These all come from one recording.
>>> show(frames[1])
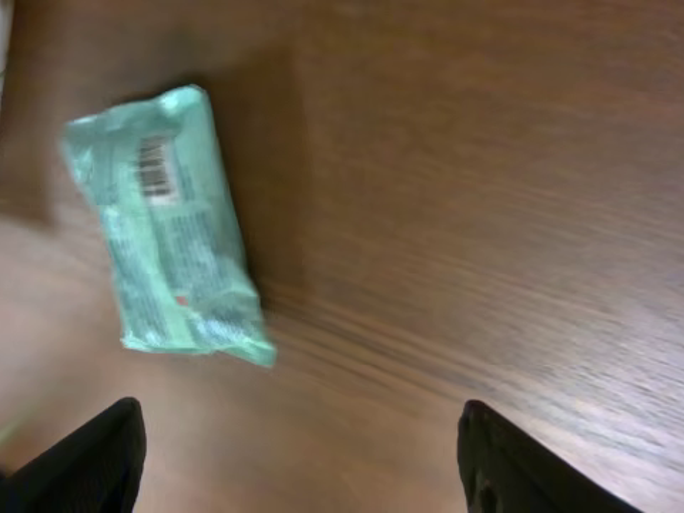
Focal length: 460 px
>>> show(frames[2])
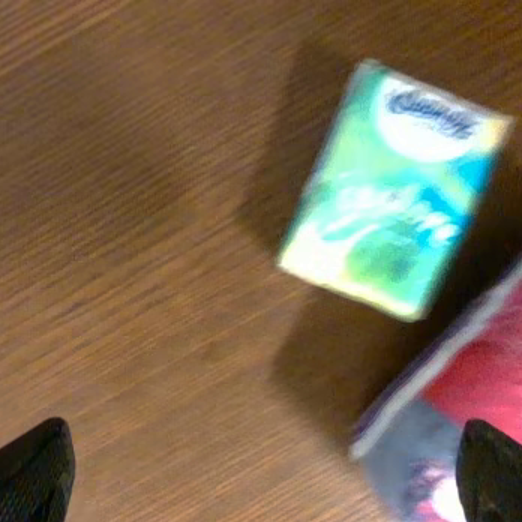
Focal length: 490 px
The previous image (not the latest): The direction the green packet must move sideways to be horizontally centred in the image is right.
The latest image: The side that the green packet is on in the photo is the right.
